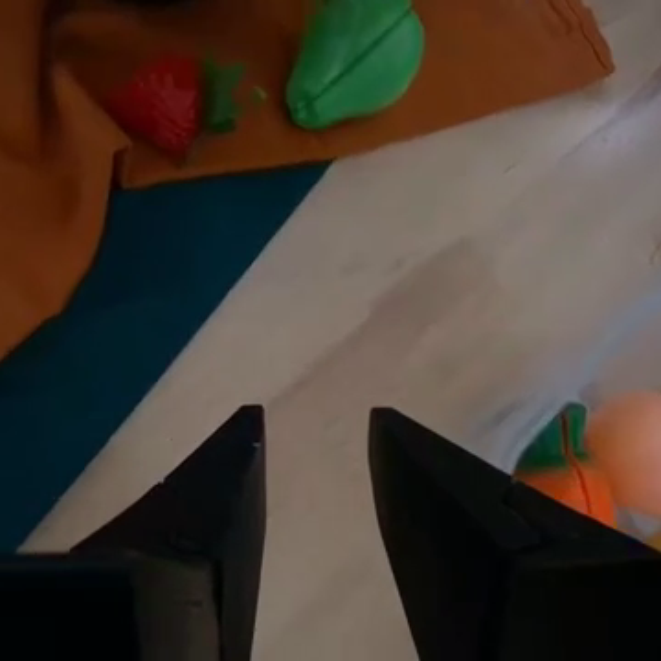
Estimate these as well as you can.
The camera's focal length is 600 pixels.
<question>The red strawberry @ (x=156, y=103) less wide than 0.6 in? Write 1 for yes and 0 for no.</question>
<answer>0</answer>
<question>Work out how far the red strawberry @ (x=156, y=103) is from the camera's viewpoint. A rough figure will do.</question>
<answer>About 20 cm</answer>
